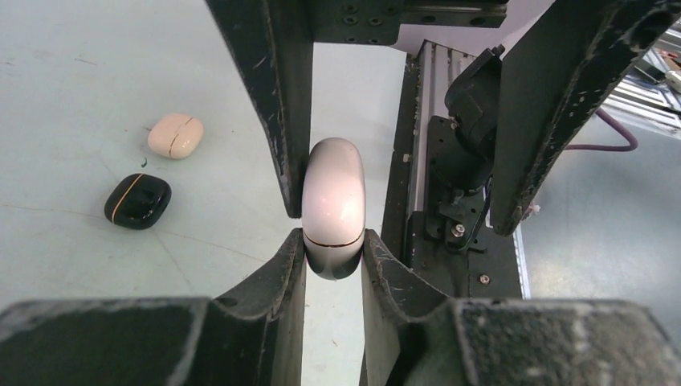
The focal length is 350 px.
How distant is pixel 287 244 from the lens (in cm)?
12.5

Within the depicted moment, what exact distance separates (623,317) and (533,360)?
1.1 cm

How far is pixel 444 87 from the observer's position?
54.0 centimetres

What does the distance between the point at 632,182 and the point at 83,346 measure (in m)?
0.653

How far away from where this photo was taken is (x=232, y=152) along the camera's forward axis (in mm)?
379

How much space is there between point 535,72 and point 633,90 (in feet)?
2.592

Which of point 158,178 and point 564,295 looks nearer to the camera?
point 158,178

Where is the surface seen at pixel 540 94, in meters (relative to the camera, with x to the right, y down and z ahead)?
(0.064, -0.032, 0.110)

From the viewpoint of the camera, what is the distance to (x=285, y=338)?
0.073 metres

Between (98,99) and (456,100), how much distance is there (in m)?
0.387

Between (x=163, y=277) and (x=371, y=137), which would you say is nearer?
(x=163, y=277)

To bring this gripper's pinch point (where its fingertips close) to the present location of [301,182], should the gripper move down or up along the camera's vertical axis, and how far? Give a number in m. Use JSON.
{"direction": "up", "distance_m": 0.022}

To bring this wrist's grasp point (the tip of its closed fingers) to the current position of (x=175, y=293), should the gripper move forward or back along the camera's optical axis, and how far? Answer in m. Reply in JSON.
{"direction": "forward", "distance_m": 0.131}

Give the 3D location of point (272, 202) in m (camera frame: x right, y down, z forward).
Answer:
(-0.072, 0.009, 0.353)

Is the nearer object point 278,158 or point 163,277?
point 278,158

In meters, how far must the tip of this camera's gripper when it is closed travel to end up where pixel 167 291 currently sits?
0.202

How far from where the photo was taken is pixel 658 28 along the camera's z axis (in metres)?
0.086

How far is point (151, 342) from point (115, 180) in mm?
359

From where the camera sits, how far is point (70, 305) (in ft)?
0.110

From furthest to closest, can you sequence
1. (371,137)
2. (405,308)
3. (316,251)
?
(371,137), (316,251), (405,308)

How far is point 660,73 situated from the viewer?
2.411ft

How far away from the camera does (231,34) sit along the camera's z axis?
0.317 ft

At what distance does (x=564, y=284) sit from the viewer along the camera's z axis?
36.9 centimetres

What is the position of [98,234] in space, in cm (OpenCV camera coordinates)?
(-21.1, 3.5, 29.5)

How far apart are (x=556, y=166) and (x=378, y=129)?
0.863ft

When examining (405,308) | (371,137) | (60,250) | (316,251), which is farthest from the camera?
(371,137)

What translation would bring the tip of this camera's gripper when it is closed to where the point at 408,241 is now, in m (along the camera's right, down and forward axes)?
(0.072, 0.033, 0.215)
